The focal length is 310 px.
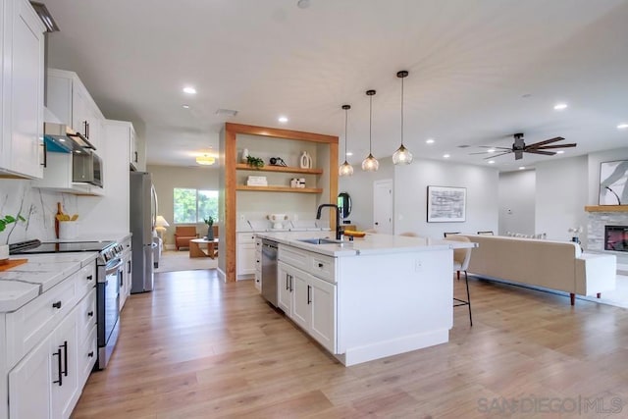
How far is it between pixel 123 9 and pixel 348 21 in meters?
1.73

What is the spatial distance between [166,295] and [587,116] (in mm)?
6889

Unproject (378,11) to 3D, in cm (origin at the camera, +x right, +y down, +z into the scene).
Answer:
(49, -151, 234)

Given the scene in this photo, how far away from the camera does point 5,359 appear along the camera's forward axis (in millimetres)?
1063

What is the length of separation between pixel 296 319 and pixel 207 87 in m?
2.93

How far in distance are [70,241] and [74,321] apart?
159cm

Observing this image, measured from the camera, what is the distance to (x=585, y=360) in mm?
2518

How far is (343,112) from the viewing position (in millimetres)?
4695

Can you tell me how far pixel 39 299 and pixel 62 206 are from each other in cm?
274

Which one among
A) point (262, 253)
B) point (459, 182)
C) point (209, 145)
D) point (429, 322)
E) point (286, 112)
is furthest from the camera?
point (459, 182)

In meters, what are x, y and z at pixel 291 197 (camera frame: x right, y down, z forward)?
(-0.45, -0.24, 6.18)

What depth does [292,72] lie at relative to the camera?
3.37 meters

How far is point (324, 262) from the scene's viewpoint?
2492 millimetres

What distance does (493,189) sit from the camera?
9711 millimetres

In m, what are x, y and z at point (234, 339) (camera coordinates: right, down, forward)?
(-0.76, 1.23, 2.90)

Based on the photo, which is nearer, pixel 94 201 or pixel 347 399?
pixel 347 399

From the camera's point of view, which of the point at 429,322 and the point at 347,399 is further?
the point at 429,322

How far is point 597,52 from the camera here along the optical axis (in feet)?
9.50

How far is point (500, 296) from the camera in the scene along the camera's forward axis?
14.4 ft

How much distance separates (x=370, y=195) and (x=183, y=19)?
7463 millimetres

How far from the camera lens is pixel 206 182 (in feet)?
35.3

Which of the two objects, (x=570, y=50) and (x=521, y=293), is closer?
(x=570, y=50)

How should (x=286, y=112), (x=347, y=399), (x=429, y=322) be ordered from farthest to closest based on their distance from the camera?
(x=286, y=112), (x=429, y=322), (x=347, y=399)
